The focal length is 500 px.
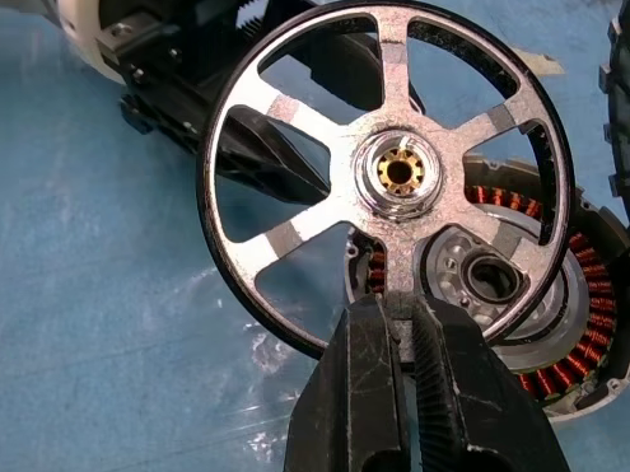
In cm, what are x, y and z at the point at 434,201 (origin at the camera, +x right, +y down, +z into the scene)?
(2.4, -0.7, 9.9)

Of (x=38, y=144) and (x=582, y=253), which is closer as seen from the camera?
(x=582, y=253)

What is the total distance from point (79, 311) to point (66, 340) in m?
0.012

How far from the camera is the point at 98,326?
180 millimetres

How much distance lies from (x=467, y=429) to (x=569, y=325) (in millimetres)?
101

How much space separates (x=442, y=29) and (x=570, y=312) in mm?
92

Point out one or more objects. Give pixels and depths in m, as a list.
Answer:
- spoked rotor (390, 174): 0.099 m

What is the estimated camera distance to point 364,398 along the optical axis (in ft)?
0.217

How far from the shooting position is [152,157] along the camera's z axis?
227mm

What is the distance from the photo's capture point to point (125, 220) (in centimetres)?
20.7

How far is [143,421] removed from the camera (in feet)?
0.522

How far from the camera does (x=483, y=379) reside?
6.8cm

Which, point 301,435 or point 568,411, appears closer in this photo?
point 301,435

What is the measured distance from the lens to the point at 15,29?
0.934 feet

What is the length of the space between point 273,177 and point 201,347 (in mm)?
66

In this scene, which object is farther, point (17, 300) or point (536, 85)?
point (17, 300)

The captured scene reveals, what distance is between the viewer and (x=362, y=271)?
0.449 feet

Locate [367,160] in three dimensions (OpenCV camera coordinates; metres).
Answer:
(0.010, -0.015, 0.099)
